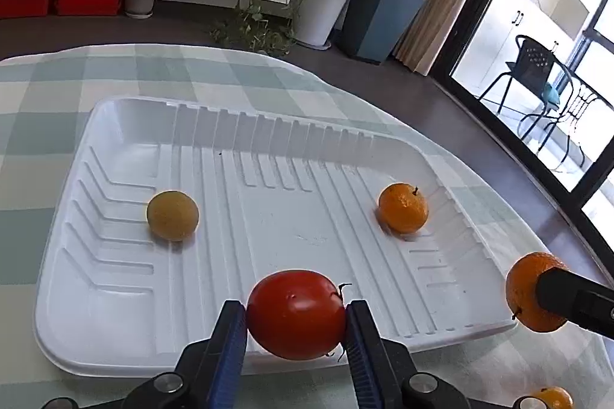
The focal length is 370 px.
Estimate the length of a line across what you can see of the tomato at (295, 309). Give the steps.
Actual span ≈ 3.2 cm
Opposite edges: (295, 269), (295, 360)
Span in pixels = 360 - 269 = 91 px
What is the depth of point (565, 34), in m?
2.48
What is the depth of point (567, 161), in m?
2.20
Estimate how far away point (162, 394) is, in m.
0.07
